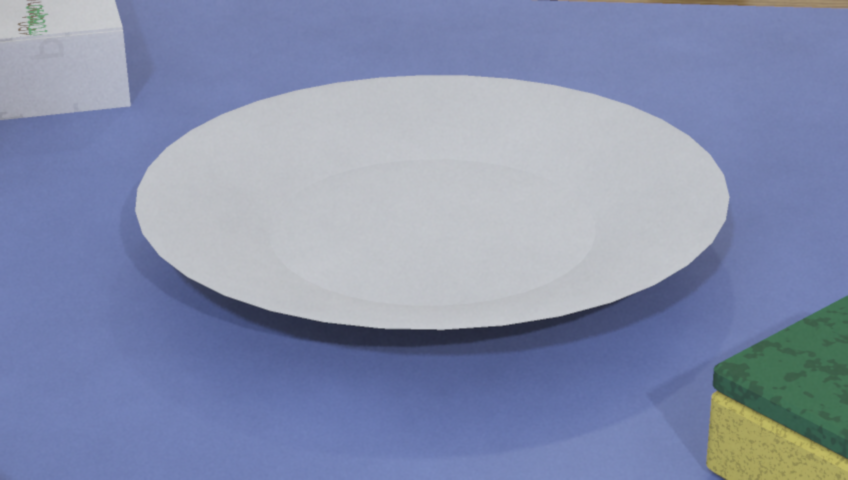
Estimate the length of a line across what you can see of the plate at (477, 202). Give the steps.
True size ≈ 16.0 cm
Opposite edges: (136, 202), (728, 202)
Apparent size = 728 − 136 = 592 px
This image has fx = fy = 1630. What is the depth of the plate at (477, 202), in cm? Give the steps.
Distance = focal length × true size / apparent size = 1630 × 16.0 / 592 = 44.1 cm
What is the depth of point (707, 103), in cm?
54.6
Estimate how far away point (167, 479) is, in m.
0.357
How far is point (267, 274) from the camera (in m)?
0.420
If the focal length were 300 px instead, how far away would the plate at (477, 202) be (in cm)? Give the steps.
Distance = focal length × true size / apparent size = 300 × 16.0 / 592 = 8.1 cm
